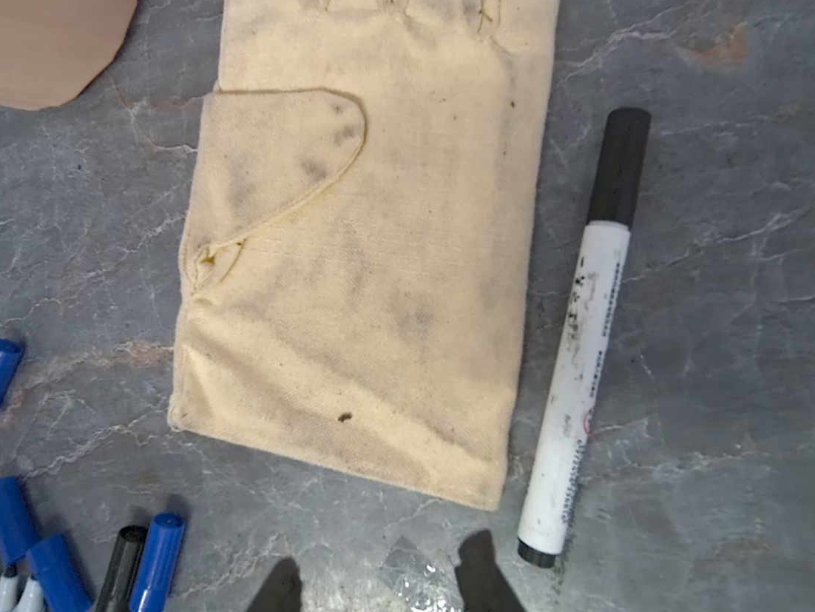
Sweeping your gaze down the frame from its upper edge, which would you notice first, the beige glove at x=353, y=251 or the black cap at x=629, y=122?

The black cap.

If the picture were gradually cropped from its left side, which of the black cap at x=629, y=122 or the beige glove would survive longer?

The black cap.

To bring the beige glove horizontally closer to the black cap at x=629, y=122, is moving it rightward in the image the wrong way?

No.

